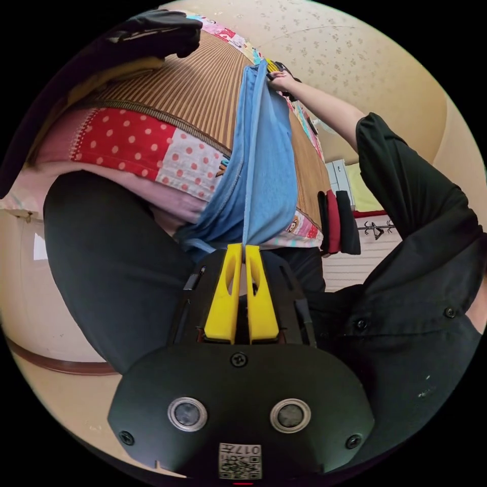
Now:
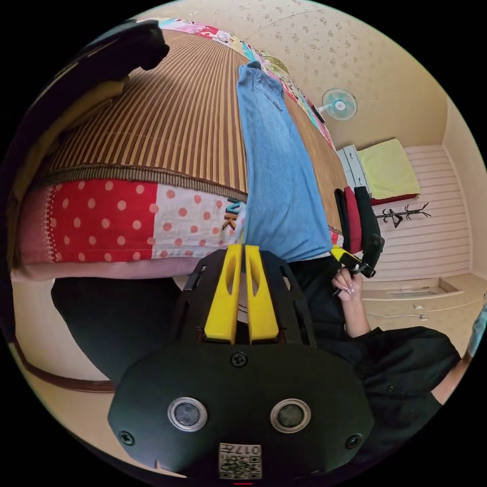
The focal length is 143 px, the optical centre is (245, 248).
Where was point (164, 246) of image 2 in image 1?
[168, 173]
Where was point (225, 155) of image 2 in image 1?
[226, 127]
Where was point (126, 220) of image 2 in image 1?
[148, 141]
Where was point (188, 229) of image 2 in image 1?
[189, 165]
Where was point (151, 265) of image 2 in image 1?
[153, 188]
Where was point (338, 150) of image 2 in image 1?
[326, 162]
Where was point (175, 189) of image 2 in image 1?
[187, 135]
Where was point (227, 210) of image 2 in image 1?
[221, 162]
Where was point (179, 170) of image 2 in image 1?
[193, 124]
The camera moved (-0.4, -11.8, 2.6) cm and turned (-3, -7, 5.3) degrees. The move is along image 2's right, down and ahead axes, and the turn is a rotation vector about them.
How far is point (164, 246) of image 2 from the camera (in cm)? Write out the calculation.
Match in image 1: (168, 173)
Lens distortion: too large to triangulate
Estimated depth: about 17.3 cm
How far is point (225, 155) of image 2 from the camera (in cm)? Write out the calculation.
Match in image 1: (226, 127)
Lens distortion: too large to triangulate
Estimated depth: about 21.4 cm
